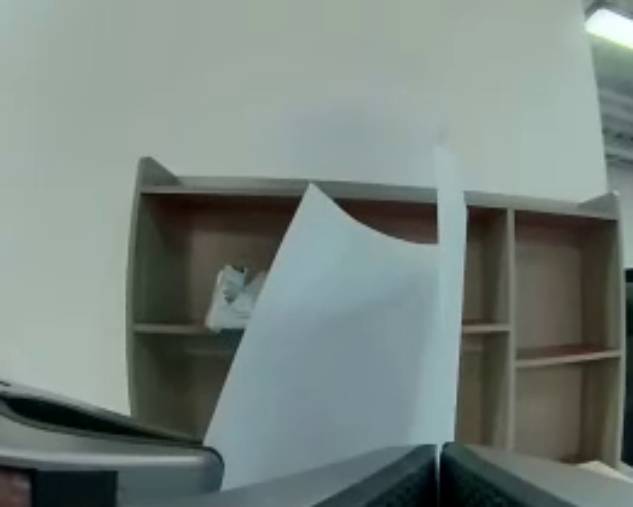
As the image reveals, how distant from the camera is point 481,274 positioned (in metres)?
0.667

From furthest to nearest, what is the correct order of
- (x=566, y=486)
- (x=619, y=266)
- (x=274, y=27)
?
(x=274, y=27)
(x=619, y=266)
(x=566, y=486)

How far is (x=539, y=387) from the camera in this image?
64.2cm

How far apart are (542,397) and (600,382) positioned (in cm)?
13.1

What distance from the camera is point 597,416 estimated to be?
0.561 meters

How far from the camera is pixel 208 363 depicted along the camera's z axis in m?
0.689

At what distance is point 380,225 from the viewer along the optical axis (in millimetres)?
693

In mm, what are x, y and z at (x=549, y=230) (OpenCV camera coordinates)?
(496, -55, 671)

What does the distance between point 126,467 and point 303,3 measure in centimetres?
91.1

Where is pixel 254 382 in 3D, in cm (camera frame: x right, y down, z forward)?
(-2.9, 5.6, 16.1)

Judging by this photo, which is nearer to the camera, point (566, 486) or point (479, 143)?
point (566, 486)

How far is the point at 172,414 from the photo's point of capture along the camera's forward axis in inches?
26.27

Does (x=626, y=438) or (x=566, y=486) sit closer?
(x=566, y=486)

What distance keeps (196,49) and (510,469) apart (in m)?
0.907

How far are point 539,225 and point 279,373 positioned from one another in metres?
0.688

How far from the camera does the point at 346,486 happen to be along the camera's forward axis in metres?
0.078

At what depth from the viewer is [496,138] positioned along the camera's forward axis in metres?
0.704
